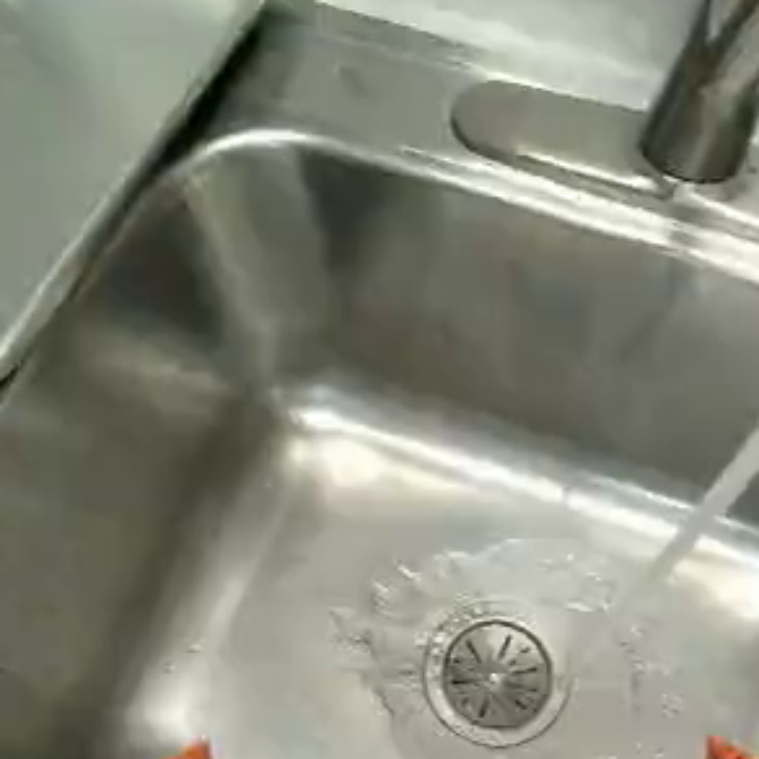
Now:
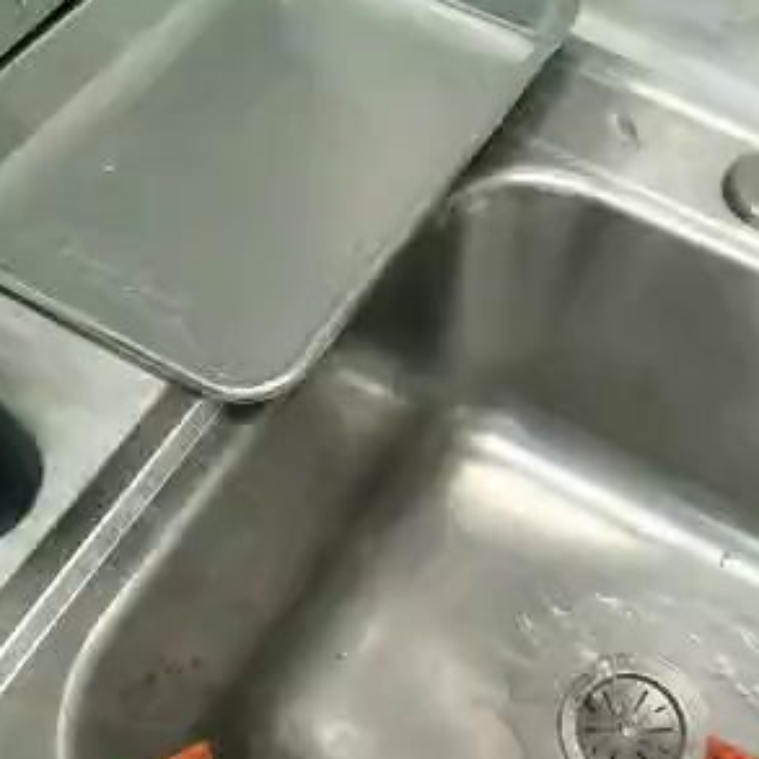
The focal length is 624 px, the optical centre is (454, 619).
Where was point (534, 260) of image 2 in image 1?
[293, 221]
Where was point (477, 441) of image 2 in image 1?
[298, 415]
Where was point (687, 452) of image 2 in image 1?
[499, 393]
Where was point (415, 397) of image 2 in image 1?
[218, 379]
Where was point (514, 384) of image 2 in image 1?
[319, 354]
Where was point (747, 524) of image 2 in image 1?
[577, 457]
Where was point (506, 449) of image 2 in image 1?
[329, 419]
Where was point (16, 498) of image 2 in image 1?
out of view
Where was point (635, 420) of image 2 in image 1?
[443, 370]
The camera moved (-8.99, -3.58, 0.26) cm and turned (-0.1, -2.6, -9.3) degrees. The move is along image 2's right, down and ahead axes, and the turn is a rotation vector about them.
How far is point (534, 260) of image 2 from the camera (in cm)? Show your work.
Same point in image 1: (293, 221)
Lens distortion: small
With the camera's turn undone = (293, 221) rotated by (0.1, 2.6, 9.3) degrees = (388, 204)
Shift in x = 388 - 534 = -146 px
Pixels from centre = 388 - 454 = -66 px
Depth = (focal length · move right - pixels from centre · move ahead) / shift = (624 · (-8.99) - (-66) · 0.26) / (-146) = (-5609.76 - (-17.16)) / (-146) = -5592.6 / (-146) = 38.3 cm
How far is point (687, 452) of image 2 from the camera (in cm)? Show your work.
Same point in image 1: (499, 393)
Lens distortion: small
With the camera's turn undone = (499, 393) rotated by (0.1, 2.6, 9.3) degrees = (564, 403)
Shift in x = 564 - 687 = -123 px
Pixels from centre = 564 - 454 = 110 px
Depth = (focal length · move right - pixels from centre · move ahead) / shift = (624 · (-8.99) - 110 · 0.26) / (-123) = (-5609.76 - 28.6) / (-123) = -5638.36 / (-123) = 45.8 cm
